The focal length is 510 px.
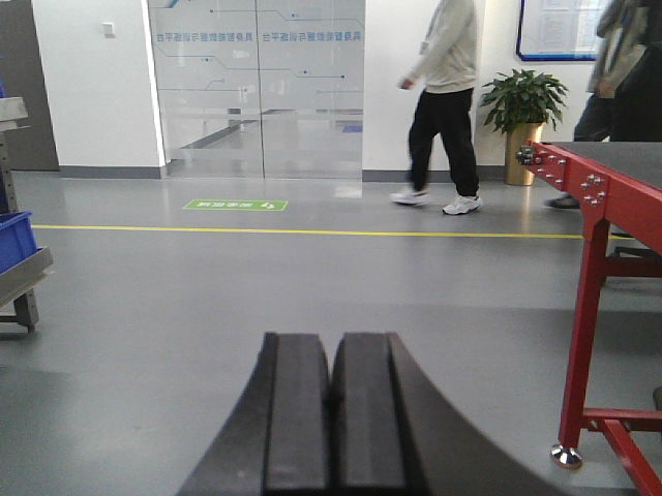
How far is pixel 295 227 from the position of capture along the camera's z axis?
10.678 ft

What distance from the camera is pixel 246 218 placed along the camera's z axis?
11.355ft

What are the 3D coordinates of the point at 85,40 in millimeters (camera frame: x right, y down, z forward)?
(-2073, -1619, 4359)

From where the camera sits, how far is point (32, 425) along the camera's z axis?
59.06 inches

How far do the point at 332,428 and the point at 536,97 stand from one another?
14.319ft

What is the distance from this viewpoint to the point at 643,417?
1297mm

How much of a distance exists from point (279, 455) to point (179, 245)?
3015 millimetres

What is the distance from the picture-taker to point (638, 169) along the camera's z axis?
1.20 m

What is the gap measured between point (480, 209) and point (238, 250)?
1766 millimetres

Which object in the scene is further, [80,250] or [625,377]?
[80,250]

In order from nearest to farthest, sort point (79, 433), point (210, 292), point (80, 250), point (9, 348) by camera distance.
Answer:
1. point (79, 433)
2. point (9, 348)
3. point (210, 292)
4. point (80, 250)

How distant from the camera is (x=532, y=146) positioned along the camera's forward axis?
1.60m

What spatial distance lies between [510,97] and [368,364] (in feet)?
14.23

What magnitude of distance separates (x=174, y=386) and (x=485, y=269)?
1.61 m

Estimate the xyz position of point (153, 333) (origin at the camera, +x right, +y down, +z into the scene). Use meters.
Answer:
(-0.689, 0.396, 2.001)

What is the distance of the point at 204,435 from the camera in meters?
1.45

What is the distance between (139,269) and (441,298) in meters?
1.52

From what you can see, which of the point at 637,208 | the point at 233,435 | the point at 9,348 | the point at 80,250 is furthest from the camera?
the point at 80,250

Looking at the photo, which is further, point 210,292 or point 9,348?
point 210,292

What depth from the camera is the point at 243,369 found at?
5.761 feet

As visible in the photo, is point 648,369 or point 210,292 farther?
point 210,292

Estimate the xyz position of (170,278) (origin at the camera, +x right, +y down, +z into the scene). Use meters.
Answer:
(-0.787, 0.230, 2.516)

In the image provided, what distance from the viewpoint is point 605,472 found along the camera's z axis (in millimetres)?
1307
